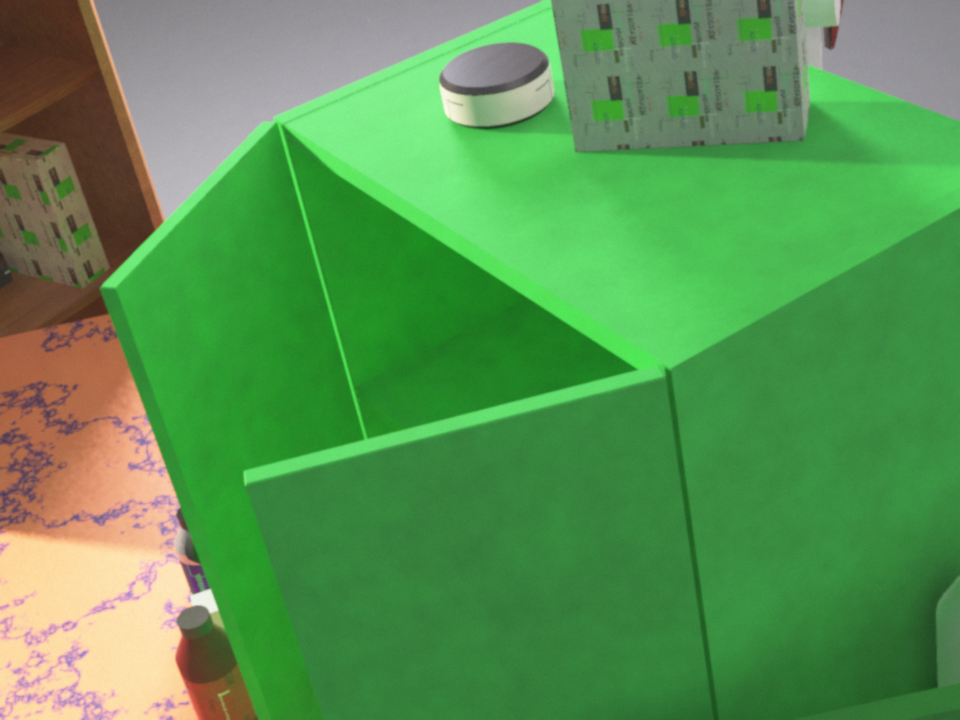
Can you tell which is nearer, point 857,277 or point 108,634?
point 857,277

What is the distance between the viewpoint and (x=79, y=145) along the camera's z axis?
242.7 centimetres

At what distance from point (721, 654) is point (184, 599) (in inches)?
30.34

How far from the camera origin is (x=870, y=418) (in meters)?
1.04

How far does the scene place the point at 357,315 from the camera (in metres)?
1.40

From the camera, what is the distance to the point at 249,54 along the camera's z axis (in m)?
4.63

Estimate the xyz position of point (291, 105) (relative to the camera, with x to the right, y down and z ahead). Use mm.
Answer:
(-502, -677, 4287)

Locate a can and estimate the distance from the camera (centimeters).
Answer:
(496, 85), 118.7 centimeters

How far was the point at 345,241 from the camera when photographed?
4.462 feet

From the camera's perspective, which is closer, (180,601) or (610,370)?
(610,370)

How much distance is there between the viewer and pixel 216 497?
1247 millimetres

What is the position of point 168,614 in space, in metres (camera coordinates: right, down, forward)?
(-0.319, 0.260, 1.648)

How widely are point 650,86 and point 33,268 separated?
5.008ft

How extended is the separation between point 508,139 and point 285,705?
1.723ft

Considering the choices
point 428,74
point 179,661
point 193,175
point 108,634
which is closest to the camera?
point 428,74

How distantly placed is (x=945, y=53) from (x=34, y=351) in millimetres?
2529

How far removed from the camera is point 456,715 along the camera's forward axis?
3.354ft

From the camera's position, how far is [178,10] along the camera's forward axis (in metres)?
5.03
